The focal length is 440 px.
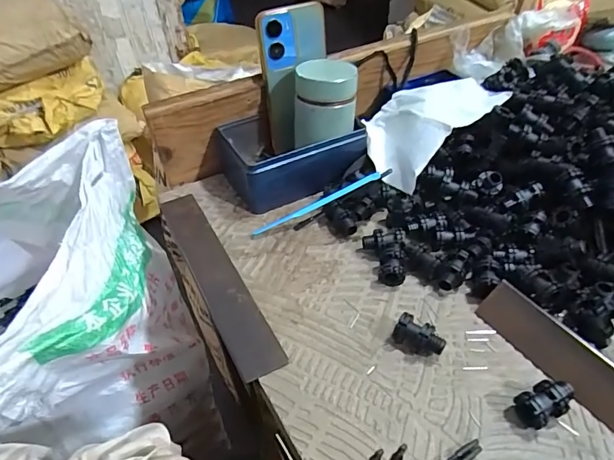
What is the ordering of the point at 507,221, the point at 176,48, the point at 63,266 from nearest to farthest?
the point at 507,221
the point at 63,266
the point at 176,48

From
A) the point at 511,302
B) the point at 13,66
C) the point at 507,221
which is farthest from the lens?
the point at 13,66

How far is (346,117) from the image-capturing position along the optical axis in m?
0.46

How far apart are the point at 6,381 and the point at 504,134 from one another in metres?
0.50

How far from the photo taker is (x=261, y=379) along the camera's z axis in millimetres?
328

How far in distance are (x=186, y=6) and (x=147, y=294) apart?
2.51 metres

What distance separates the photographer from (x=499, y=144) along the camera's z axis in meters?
0.43

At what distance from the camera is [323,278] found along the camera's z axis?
1.314 feet

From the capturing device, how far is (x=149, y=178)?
160.3cm

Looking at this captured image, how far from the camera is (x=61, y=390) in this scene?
1.421 feet

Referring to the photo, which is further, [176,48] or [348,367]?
[176,48]

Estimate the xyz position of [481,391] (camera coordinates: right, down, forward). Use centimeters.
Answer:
(12.5, 11.7, 31.6)

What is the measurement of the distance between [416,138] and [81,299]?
0.39m

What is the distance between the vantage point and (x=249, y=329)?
0.36 meters

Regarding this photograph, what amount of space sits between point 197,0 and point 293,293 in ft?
8.76

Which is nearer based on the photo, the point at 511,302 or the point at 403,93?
the point at 511,302

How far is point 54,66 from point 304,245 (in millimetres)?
1322

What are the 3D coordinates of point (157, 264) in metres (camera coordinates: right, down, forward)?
(-0.186, 0.043, 0.546)

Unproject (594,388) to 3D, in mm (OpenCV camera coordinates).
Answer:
(199, 110, 304)

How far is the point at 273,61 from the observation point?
0.48m

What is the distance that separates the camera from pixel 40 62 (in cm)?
129.3

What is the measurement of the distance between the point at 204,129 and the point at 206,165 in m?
0.05
